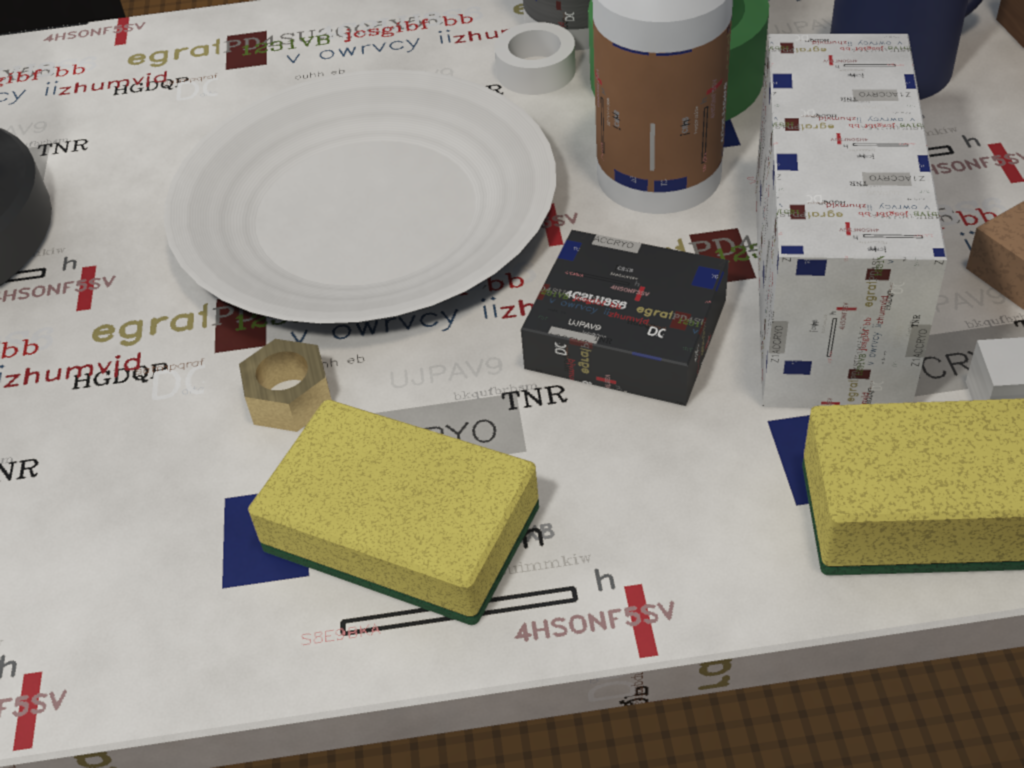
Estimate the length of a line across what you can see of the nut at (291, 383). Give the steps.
Physical span ≈ 3.9 cm
Opposite edges: (244, 395), (325, 375)
Span in pixels = √((325 − 244)² + (395 − 375)²) = 83 px
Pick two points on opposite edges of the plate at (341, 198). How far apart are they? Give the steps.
Physical span ≈ 21.0 cm
Opposite edges: (165, 227), (555, 164)
Span in pixels = √((555 − 165)² + (227 − 164)²) = 395 px
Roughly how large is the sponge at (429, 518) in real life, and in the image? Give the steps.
Physical span ≈ 10.9 cm
Opposite edges: (279, 464), (516, 549)
Span in pixels = √((516 − 279)² + (549 − 464)²) = 252 px
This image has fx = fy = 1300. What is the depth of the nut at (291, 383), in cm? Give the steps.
Depth = focal length × physical span / span in pixels = 1300 × 3.9 / 83 = 61.1 cm
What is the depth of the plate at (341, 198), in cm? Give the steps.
Depth = focal length × physical span / span in pixels = 1300 × 21.0 / 395 = 69.1 cm
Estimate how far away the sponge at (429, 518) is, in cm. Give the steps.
Depth = focal length × physical span / span in pixels = 1300 × 10.9 / 252 = 56.2 cm
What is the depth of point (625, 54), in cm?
63.6
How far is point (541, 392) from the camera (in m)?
0.623
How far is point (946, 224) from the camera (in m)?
0.682
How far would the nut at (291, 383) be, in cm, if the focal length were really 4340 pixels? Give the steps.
Depth = focal length × physical span / span in pixels = 4340 × 3.9 / 83 = 203.9 cm
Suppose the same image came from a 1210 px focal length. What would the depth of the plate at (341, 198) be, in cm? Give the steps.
Depth = focal length × physical span / span in pixels = 1210 × 21.0 / 395 = 64.3 cm
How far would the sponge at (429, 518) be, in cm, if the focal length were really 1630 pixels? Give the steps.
Depth = focal length × physical span / span in pixels = 1630 × 10.9 / 252 = 70.5 cm
